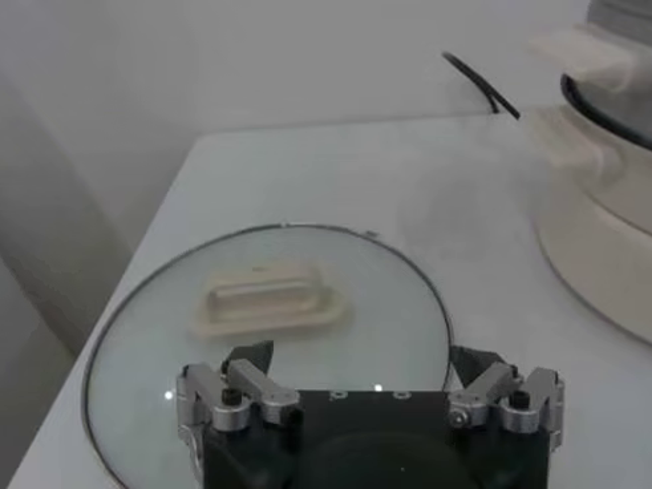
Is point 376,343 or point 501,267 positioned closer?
point 376,343

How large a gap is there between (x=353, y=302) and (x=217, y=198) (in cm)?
24.2

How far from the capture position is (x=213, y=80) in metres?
0.624

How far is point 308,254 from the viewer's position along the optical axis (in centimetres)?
42.9

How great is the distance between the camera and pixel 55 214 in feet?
2.453

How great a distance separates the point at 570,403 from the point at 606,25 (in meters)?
0.258

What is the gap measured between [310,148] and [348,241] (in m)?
0.223

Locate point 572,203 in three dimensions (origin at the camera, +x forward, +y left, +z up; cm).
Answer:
(35.3, -20.4, 3.3)

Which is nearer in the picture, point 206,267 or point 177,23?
point 206,267

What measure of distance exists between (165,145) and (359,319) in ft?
1.552

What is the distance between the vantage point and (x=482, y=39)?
0.595 m

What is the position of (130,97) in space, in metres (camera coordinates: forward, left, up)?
(0.633, 0.280, 0.210)

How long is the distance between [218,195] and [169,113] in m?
0.205

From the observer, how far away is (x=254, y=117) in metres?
0.662

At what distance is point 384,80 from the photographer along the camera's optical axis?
0.632 m

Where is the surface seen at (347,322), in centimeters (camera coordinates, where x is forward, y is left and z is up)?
(36.2, -1.8, -6.4)

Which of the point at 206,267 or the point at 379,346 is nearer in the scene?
the point at 379,346

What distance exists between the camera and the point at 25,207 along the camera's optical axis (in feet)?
2.415

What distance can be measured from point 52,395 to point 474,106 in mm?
816

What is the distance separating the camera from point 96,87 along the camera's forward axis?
0.622 metres

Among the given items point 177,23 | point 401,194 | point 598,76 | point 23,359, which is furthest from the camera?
point 23,359

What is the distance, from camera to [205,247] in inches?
17.62

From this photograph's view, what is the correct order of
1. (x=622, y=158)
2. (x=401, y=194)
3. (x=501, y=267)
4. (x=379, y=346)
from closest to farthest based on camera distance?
(x=622, y=158) < (x=379, y=346) < (x=501, y=267) < (x=401, y=194)
